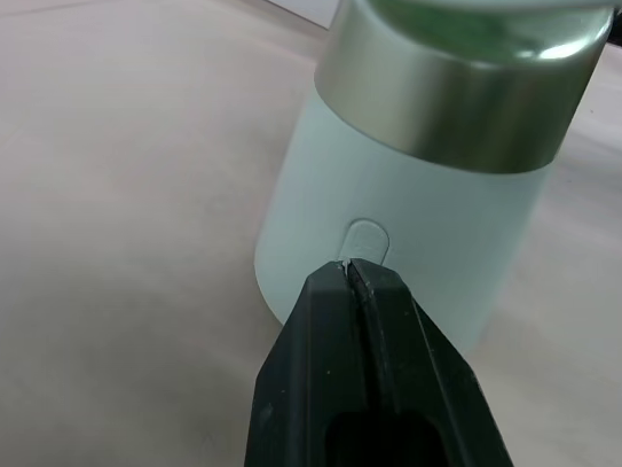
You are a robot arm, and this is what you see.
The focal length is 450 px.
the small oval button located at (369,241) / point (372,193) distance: 1.1 centimetres.
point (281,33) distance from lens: 33.5 centimetres.
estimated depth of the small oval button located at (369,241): 10.3 centimetres.
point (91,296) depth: 12.6 centimetres.
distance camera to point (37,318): 11.7 centimetres.
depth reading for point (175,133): 20.0 centimetres.
